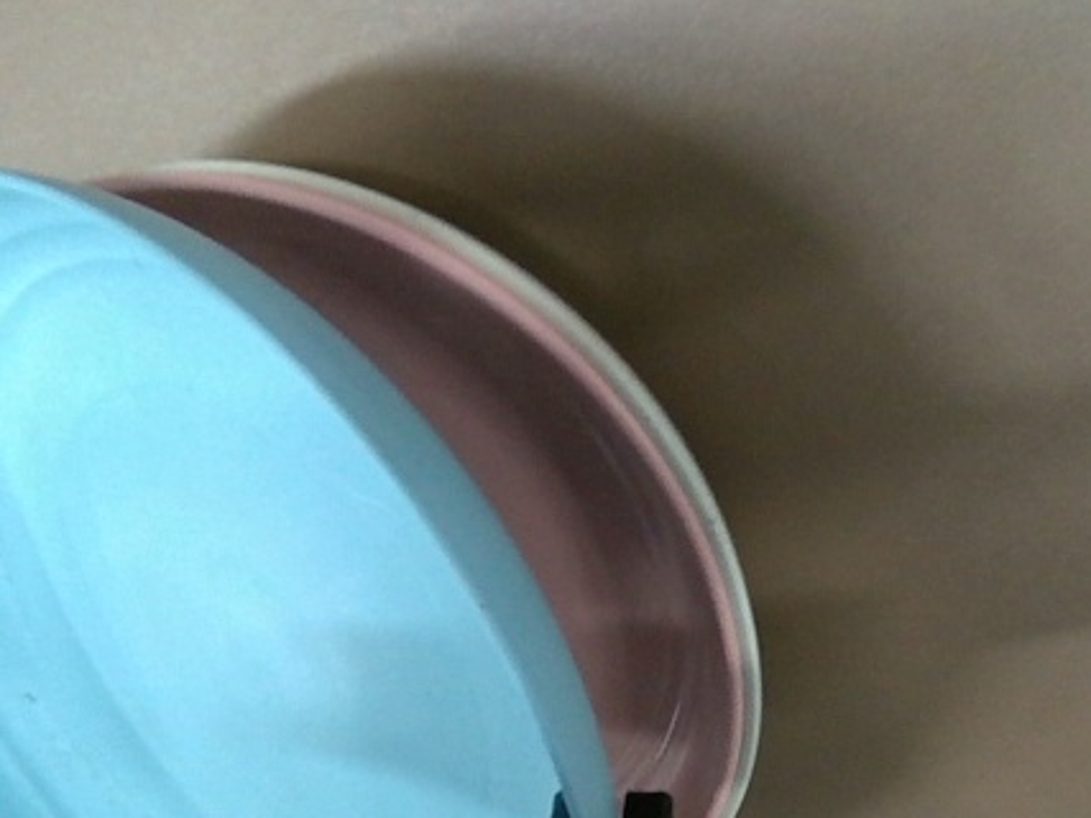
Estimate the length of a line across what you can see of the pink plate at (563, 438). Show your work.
Actual size: about 14.1 cm
Edges: (273, 166), (756, 745)
Size in the image = sqrt((756 - 273)^2 + (745 - 166)^2) = 754 px
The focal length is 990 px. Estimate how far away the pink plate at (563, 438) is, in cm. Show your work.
Distance from the camera = focal length * actual size / size in the image = 990 * 14.1 / 754 = 18.5 cm
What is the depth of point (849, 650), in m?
0.214
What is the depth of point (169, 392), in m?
0.177
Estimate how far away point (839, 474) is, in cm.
19.5
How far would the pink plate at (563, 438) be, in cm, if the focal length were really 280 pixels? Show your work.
Distance from the camera = focal length * actual size / size in the image = 280 * 14.1 / 754 = 5.2 cm
